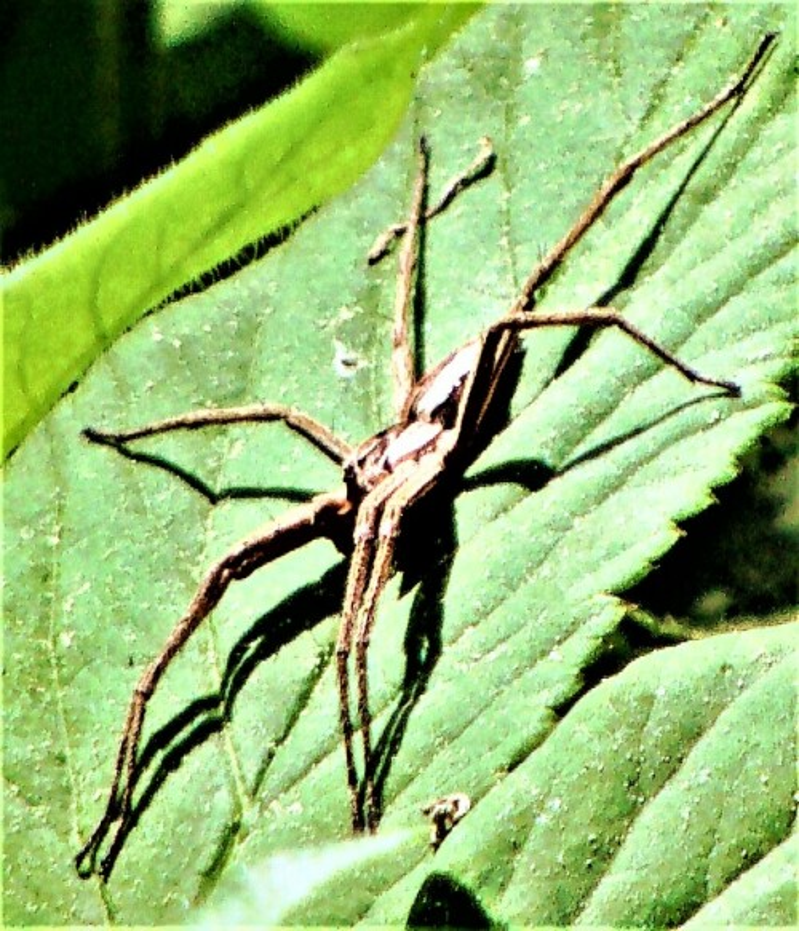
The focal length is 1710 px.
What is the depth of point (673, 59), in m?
0.078
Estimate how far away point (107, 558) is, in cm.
7.5
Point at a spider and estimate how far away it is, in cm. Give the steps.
Pixel: (382, 468)
Opposite edges: (82, 871), (766, 40)
Apparent size = sqrt((766 - 82)**2 + (871 - 40)**2) = 1076 px
Real size ~ 5.0 cm
Distance = focal length * real size / apparent size = 1710 * 5.0 / 1076 = 7.9 cm
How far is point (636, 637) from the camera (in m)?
0.070
